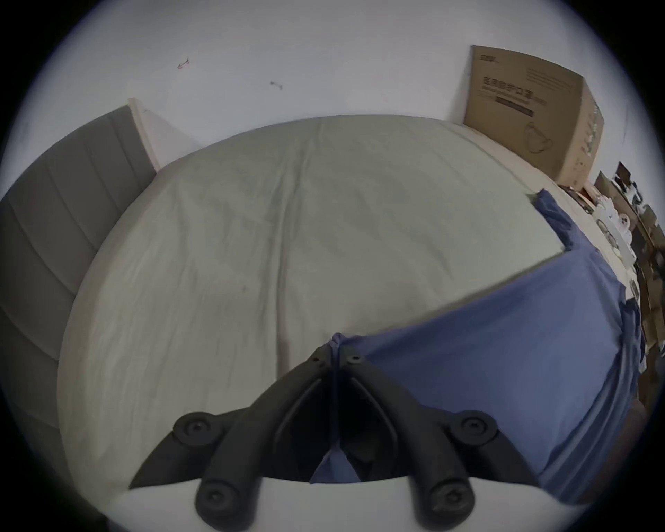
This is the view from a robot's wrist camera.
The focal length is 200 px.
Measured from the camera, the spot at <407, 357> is 5 in away.
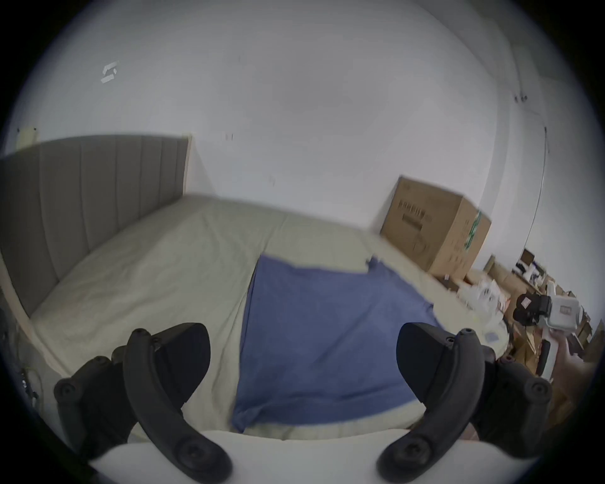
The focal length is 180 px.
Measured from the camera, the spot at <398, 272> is 31 in away.
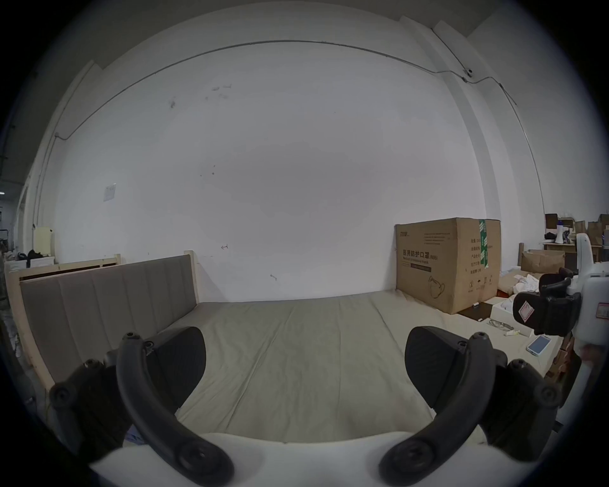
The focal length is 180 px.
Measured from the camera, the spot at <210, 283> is 46 in away.
